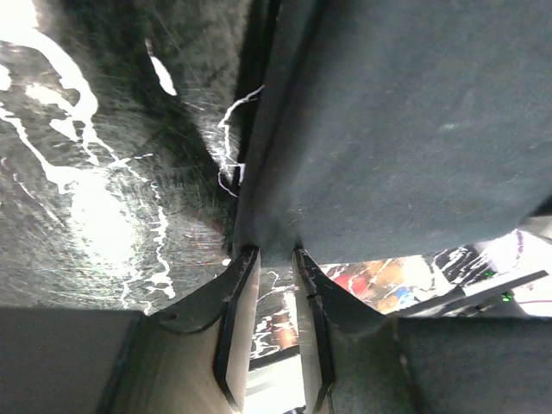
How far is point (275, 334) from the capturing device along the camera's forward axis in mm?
278

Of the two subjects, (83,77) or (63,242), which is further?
(63,242)

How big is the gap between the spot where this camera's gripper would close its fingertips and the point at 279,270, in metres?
0.04

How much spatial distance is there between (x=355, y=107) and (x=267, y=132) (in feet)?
0.09

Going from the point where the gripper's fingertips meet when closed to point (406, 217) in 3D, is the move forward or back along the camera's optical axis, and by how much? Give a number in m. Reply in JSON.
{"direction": "forward", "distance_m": 0.024}

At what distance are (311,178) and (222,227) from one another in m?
0.04

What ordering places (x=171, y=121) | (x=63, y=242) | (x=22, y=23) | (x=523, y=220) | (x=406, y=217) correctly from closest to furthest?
(x=22, y=23), (x=171, y=121), (x=63, y=242), (x=406, y=217), (x=523, y=220)

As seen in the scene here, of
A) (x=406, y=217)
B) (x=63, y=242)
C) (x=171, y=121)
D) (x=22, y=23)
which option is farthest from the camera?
(x=406, y=217)

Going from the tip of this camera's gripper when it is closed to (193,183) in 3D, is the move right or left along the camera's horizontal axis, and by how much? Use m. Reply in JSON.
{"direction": "left", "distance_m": 0.025}

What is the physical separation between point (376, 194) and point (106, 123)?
0.11 metres

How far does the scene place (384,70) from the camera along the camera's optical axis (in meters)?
0.09

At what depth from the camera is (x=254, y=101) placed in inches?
3.65

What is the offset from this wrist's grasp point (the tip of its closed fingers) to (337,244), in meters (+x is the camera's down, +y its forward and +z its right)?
(-0.002, 0.024, 0.033)

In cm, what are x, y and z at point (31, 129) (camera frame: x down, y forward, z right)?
(-1.9, 7.8, -5.7)

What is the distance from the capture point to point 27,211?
0.313 ft

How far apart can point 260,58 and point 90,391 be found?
0.252ft

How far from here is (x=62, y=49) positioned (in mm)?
67

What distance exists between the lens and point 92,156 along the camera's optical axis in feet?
0.29

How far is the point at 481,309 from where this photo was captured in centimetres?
46.4

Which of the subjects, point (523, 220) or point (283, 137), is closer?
point (283, 137)

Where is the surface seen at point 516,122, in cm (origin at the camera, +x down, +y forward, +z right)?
(-3.5, 13.2, 9.5)

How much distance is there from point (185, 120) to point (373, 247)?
138mm

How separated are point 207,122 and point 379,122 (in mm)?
54

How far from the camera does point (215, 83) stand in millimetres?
84

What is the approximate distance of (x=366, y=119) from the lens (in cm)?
10.5

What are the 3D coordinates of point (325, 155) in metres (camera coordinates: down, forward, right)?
(-0.018, 0.112, 0.016)

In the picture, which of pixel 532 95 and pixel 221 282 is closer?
pixel 221 282
